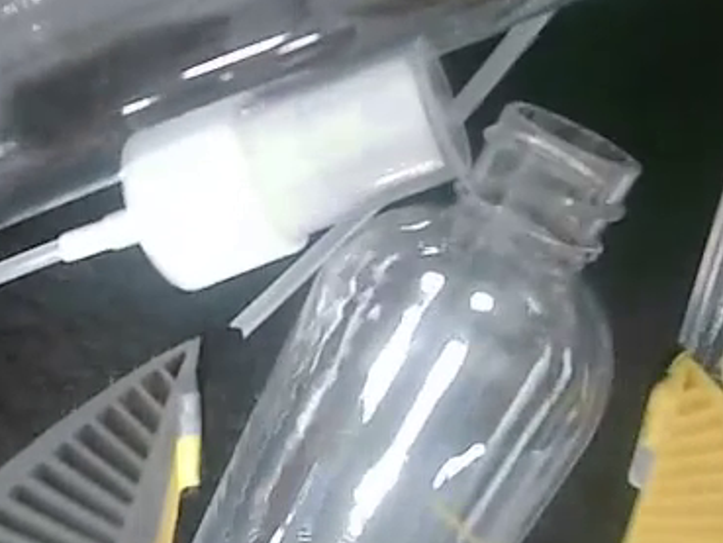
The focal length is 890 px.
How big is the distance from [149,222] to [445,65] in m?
0.049

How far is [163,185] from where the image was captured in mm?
113

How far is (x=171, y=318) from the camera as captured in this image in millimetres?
146

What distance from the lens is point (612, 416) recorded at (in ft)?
0.513

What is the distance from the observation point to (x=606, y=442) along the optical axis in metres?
0.159

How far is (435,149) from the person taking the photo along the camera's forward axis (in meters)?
0.113

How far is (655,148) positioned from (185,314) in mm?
78

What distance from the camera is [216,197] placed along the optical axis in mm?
114

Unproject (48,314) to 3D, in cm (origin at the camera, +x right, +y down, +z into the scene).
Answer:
(-5.2, 0.7, 14.6)

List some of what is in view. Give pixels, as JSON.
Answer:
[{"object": "capless bottle", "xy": [426, 491]}]

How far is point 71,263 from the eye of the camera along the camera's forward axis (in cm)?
14.1

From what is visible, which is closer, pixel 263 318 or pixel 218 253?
pixel 218 253

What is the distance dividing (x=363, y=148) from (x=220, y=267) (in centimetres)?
2.5

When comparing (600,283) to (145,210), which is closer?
(145,210)

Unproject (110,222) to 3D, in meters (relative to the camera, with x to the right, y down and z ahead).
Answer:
(-0.037, -0.007, 0.129)

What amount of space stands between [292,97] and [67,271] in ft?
0.177

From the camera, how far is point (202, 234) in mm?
115
